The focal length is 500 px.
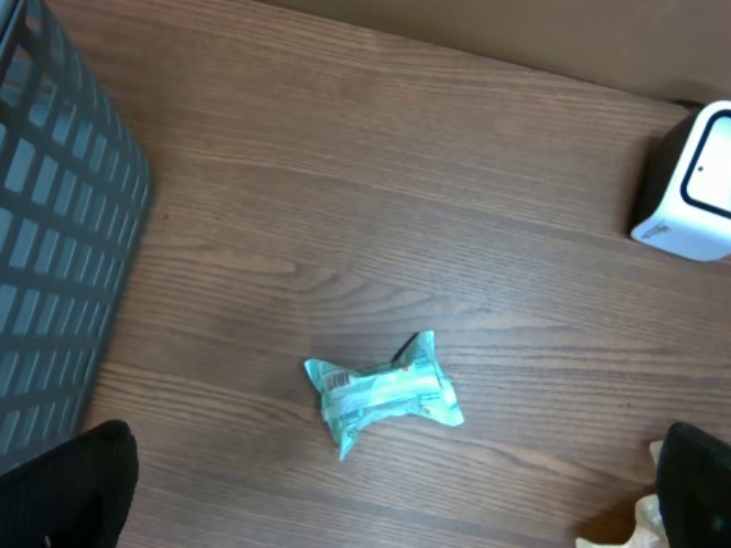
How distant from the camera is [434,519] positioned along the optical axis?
1.420ft

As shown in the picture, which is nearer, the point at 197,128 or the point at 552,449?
the point at 552,449

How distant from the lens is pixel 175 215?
47.0 cm

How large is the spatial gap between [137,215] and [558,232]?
0.388 metres

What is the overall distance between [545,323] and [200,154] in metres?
0.366

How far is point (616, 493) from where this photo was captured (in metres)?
0.439

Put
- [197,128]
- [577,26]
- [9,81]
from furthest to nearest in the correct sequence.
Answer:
1. [197,128]
2. [577,26]
3. [9,81]

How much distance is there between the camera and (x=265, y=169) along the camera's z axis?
18.83 inches

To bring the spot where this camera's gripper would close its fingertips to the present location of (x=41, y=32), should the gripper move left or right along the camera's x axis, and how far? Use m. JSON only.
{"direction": "left", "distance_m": 0.168}

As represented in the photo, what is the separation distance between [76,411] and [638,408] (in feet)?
1.623

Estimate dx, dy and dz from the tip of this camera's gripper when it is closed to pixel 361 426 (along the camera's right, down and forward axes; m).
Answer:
(-0.007, 0.091, 0.311)

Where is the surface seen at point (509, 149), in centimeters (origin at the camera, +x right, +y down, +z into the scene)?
(14.4, -12.4, 48.7)

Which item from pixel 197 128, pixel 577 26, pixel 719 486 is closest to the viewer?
pixel 719 486

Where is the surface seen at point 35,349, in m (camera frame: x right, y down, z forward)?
(-0.209, 0.048, 0.323)

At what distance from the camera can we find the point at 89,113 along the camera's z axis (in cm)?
31.9

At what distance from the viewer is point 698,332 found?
0.463m

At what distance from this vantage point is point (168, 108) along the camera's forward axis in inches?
19.13

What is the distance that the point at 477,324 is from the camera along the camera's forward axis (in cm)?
46.0

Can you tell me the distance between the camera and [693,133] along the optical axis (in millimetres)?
407

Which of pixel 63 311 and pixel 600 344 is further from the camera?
pixel 600 344

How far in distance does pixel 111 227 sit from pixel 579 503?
46.3 cm

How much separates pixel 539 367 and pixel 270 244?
277 mm

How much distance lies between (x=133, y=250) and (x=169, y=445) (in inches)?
6.89

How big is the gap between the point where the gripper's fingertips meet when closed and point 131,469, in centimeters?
4.9

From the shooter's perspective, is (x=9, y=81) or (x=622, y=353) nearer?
(x=9, y=81)

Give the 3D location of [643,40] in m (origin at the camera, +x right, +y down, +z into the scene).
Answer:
(0.252, -0.212, 0.432)

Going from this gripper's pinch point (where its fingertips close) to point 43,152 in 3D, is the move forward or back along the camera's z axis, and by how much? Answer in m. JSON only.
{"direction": "forward", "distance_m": 0.186}
